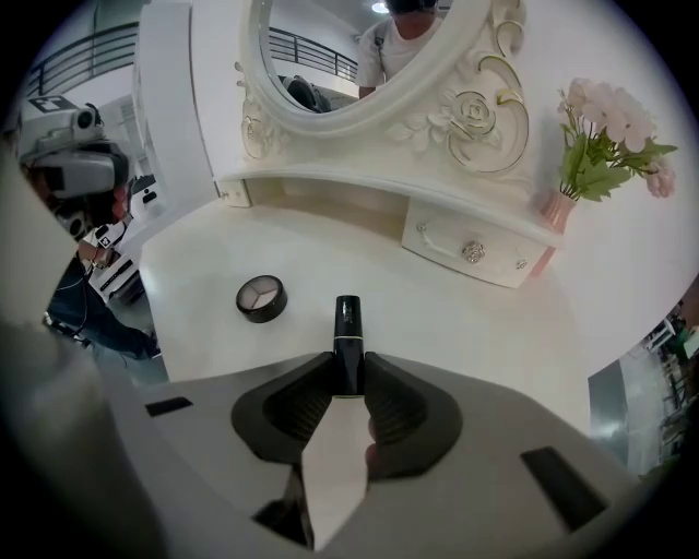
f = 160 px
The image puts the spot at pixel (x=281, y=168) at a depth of 25.5 centimeters.
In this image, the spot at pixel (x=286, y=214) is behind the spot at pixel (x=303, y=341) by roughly 18.9 centimeters.
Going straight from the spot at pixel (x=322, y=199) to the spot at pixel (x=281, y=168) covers 13.4 centimeters.
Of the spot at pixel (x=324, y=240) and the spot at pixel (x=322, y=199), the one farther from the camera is the spot at pixel (x=322, y=199).
